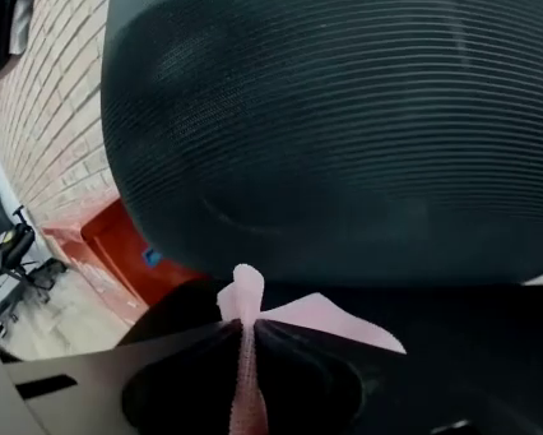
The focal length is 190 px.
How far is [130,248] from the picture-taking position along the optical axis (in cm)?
28.9

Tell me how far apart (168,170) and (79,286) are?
164.6cm

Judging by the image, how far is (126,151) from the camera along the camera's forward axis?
0.12m

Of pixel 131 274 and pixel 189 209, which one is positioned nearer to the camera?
pixel 189 209

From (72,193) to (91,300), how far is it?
0.76 metres

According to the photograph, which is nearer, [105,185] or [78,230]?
[78,230]

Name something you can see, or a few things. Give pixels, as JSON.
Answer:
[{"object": "cloth", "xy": [315, 317]}, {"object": "seat", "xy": [513, 341]}, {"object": "backrest", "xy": [385, 86]}]

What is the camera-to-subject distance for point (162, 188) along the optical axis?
5.16 inches

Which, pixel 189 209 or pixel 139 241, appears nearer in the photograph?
pixel 189 209

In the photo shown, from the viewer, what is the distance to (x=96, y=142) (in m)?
0.38

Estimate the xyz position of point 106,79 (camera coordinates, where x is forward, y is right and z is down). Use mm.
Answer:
(93, -117, -104)

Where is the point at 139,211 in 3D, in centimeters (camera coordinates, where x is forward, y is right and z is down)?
(14.9, -11.8, -0.6)

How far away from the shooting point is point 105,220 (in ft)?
0.79

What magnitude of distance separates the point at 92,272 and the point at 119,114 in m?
0.42

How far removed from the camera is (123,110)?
10.3 centimetres

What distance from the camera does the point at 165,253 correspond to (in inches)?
7.04

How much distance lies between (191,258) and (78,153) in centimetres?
63.9

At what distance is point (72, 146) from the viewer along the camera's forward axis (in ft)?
1.35
